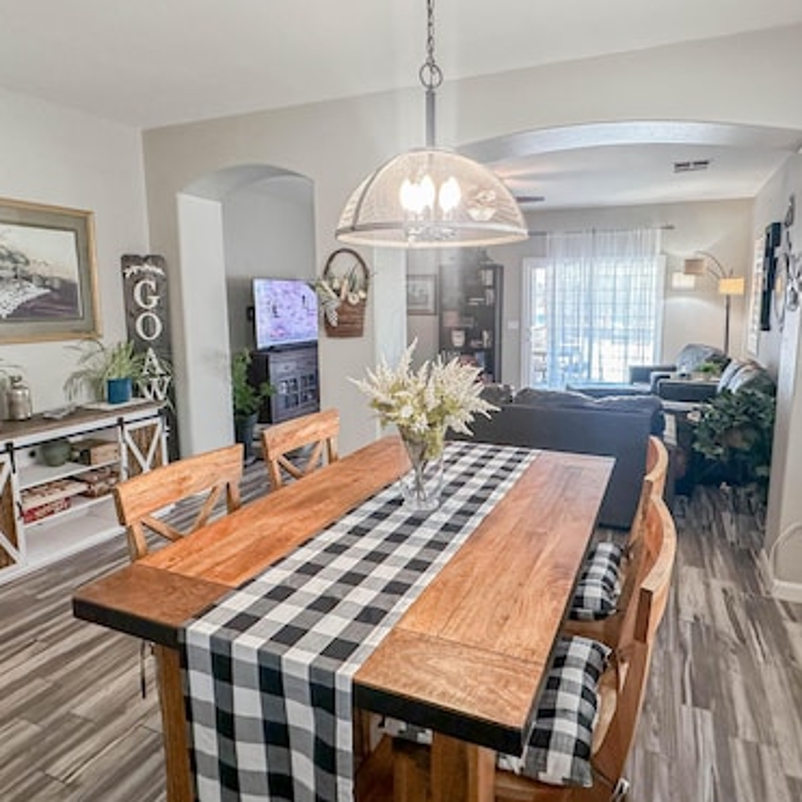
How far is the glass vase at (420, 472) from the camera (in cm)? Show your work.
Opposite edges: (421, 435), (421, 510)
Actual size ≈ 23.1 cm
Apparent size = 510 - 435 = 75 px
Focal length ≈ 570 px
Distance from the camera = focal length × actual size / apparent size = 570 × 23.1 / 75 = 175.6 cm
